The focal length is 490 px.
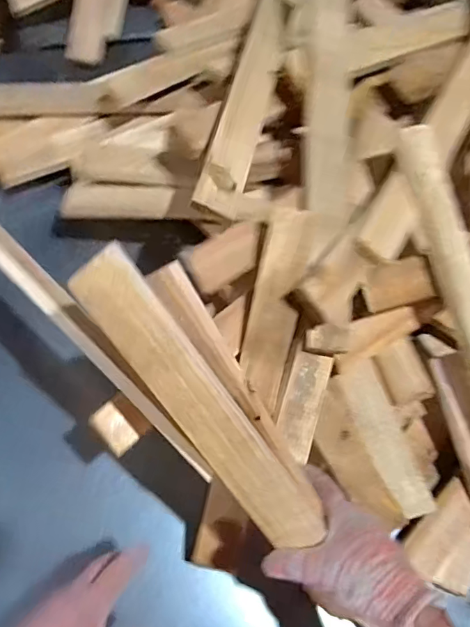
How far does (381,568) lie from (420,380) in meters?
0.28

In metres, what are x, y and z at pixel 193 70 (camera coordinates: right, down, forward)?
(-0.064, -0.339, 0.776)

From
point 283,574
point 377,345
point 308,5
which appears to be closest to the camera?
point 283,574

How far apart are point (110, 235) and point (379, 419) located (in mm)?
443

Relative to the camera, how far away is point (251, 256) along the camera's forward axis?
555 millimetres

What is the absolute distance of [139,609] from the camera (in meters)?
0.52

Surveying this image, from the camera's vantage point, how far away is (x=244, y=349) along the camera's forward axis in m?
0.53

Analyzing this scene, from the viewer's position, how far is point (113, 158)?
694 mm

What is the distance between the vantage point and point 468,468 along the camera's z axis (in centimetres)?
60.2

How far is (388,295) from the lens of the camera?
23.09 inches

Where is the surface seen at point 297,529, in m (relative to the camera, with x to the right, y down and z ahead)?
(0.056, 0.192, 0.408)

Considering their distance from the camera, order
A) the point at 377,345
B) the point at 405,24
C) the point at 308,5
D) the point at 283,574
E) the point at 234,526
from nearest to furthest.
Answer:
1. the point at 283,574
2. the point at 234,526
3. the point at 377,345
4. the point at 308,5
5. the point at 405,24

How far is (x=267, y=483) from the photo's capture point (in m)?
0.40

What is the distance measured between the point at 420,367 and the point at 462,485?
0.16 meters

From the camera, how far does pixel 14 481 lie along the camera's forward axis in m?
0.56

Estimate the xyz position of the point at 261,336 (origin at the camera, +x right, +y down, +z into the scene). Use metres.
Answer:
(0.028, 0.028, 0.531)

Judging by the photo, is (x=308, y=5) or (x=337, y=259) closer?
(x=337, y=259)

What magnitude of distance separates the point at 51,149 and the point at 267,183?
1.077ft

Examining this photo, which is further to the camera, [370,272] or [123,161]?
[123,161]

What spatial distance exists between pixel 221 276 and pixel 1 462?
36.1cm

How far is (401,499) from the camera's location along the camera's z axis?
56.7 centimetres

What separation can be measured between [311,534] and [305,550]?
0.050 feet

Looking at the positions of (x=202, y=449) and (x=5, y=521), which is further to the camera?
(x=5, y=521)
